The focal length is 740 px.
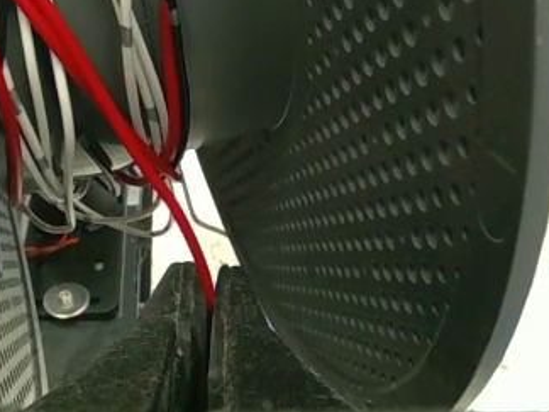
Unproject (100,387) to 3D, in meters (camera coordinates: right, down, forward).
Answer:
(-0.020, 0.021, 0.084)

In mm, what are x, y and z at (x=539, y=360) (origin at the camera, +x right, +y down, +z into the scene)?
(167, 97, 475)

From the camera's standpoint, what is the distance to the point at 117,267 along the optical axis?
0.510m

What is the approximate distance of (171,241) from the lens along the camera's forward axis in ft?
1.772

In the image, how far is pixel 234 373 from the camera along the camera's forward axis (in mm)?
88

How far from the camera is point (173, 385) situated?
0.285 ft

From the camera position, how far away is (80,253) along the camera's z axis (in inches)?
20.26

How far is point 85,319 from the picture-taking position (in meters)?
0.480

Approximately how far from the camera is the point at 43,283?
0.494m

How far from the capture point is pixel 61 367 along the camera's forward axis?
45.2cm

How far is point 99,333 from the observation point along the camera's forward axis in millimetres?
473
